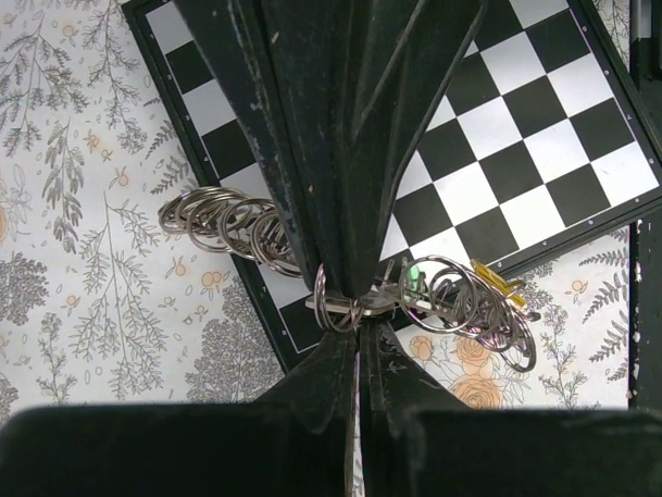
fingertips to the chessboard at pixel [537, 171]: 24cm
